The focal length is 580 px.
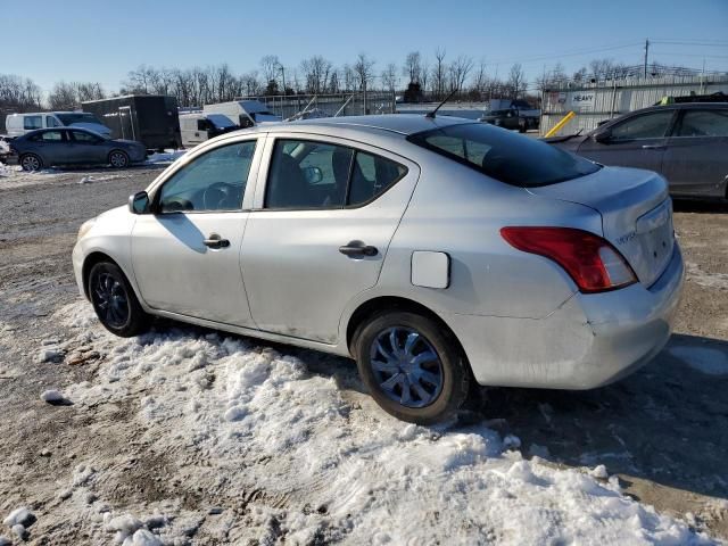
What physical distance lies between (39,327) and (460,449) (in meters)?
4.06

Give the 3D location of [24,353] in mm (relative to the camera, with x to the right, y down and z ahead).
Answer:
(-2675, 632, 4598)

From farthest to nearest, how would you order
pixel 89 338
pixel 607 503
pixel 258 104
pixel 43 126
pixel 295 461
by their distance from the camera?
pixel 258 104 > pixel 43 126 > pixel 89 338 > pixel 295 461 > pixel 607 503

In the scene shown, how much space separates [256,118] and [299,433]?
31384 mm

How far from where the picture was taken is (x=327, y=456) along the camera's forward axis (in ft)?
9.76

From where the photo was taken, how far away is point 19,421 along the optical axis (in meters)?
3.57

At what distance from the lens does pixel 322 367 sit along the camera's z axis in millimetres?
3992

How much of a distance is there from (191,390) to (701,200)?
8.01 metres

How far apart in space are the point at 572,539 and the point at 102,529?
201 centimetres

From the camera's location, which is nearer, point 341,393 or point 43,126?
point 341,393

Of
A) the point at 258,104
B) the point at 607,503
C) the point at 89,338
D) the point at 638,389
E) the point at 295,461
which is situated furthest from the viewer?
the point at 258,104

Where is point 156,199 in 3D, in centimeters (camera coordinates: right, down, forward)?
(-151, -53, 425)

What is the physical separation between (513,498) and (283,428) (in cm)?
130

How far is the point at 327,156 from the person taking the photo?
11.5ft

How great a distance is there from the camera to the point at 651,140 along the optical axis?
8469 mm

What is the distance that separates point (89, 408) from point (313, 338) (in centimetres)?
151

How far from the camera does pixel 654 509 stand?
251 centimetres

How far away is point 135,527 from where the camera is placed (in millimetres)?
2582

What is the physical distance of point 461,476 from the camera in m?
2.75

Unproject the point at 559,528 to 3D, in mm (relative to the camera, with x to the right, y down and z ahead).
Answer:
(792, 1037, 2369)

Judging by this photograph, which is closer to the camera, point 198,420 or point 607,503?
point 607,503

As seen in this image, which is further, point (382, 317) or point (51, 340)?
point (51, 340)

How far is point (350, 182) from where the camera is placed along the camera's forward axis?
3303mm
